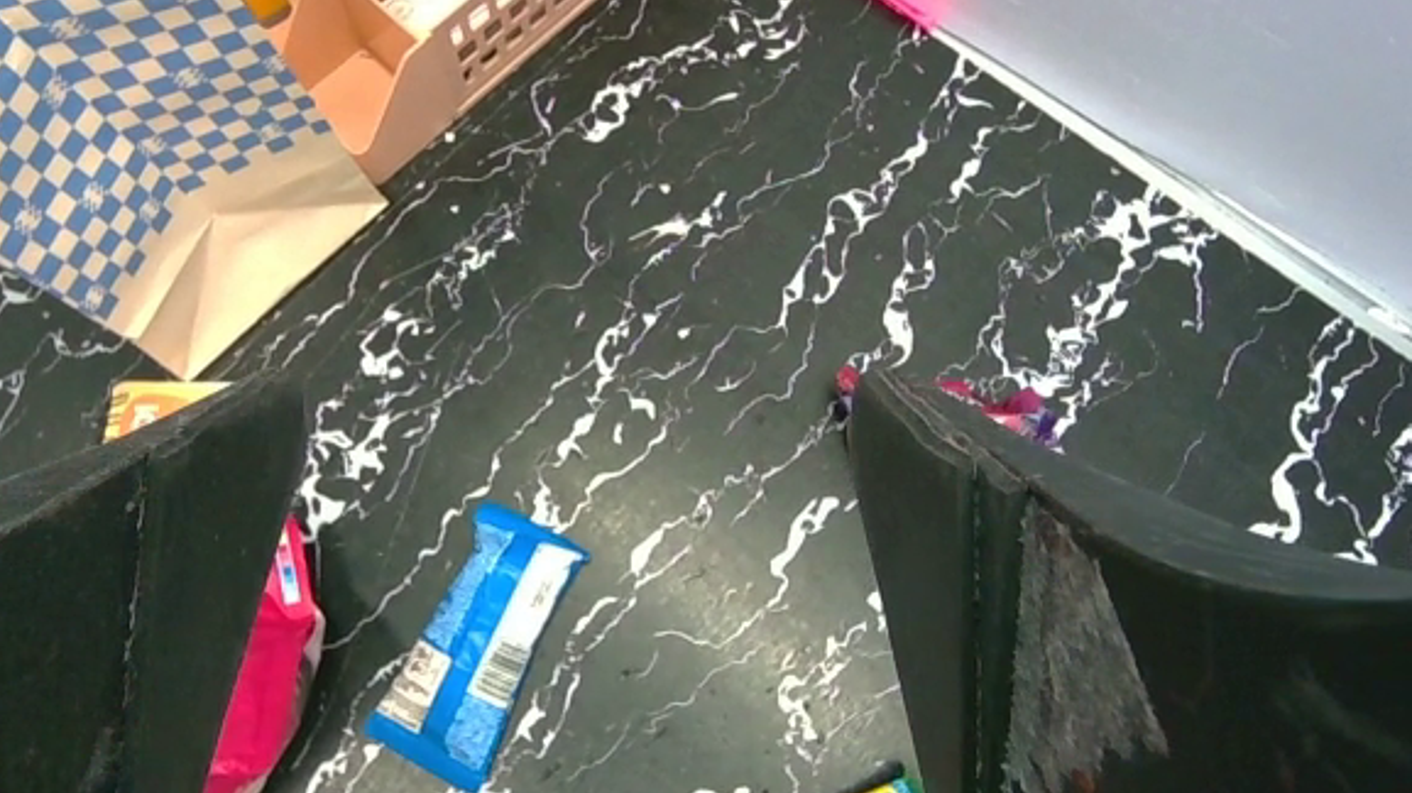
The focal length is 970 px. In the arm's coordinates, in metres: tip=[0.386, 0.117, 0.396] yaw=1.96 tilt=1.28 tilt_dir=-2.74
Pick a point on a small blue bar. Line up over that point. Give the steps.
Small blue bar: pixel (480, 637)
Spot straight below the gripper: (619, 593)
Error right in the picture ~ -0.067 m
Error up in the picture ~ -0.022 m
Picture right, in the arm's axes = (cos(yaw), sin(yaw)) = (cos(1.96), sin(1.96)) = (-0.379, 0.925)
Picture up, in the arm's axes = (-sin(yaw), cos(yaw)) = (-0.925, -0.379)
Move = error right * picture right + error up * picture up = -0.067 * (-0.379, 0.925) + (-0.022) * (-0.925, -0.379) = (0.046, -0.054) m
Target = tip + move = (0.386, 0.117) + (0.046, -0.054) = (0.432, 0.063) m
Length of the move = sqrt(0.046**2 + (-0.054)**2) = 0.071 m
Lined up already (within 0.02 m)? 0.071 >= 0.02, so no
